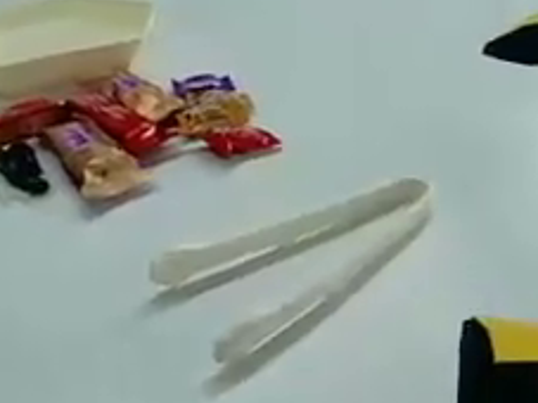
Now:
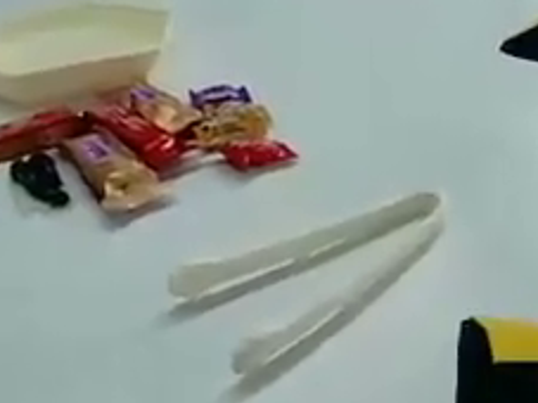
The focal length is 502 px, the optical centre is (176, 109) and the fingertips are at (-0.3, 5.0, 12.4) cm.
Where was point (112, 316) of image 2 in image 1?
[93, 304]
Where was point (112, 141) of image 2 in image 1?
[93, 129]
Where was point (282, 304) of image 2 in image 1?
[268, 291]
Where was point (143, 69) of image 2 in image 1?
[125, 59]
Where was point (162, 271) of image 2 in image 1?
[144, 258]
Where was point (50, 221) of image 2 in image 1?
[30, 209]
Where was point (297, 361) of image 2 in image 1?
[282, 350]
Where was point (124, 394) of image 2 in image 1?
[105, 384]
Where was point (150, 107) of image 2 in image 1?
[132, 96]
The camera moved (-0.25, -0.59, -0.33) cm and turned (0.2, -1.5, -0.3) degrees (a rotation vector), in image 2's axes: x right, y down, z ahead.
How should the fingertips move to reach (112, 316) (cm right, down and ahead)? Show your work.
Match in image 1: (93, 304)
Lens distortion: too large to triangulate
Estimated depth ≈ 18.7 cm
Right of the camera ≈ -2.6 cm
Down from the camera ≈ 8.2 cm
Offset = (right, down, depth) - fingertips = (-2.6, 8.2, 18.7) - (-0.3, 5.0, 12.4) = (-2.3, 3.2, 6.3) cm
Would closing now pinch that exact spot? no
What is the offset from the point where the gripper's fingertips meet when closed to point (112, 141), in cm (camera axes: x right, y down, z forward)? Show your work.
Match in image 1: (93, 129)
Lens distortion: too large to triangulate
Estimated depth ≈ 28.9 cm
Right of the camera = (x - centre x) · depth / focal length = (112 - 176) · 28.9 / 502 = -3.7 cm
Down from the camera = (y - centre y) · depth / focal length = (141 - 109) · 28.9 / 502 = 1.8 cm
Offset = (right, down, depth) - fingertips = (-3.7, 1.8, 28.9) - (-0.3, 5.0, 12.4) = (-3.4, -3.2, 16.5) cm
Would closing now pinch that exact spot? no
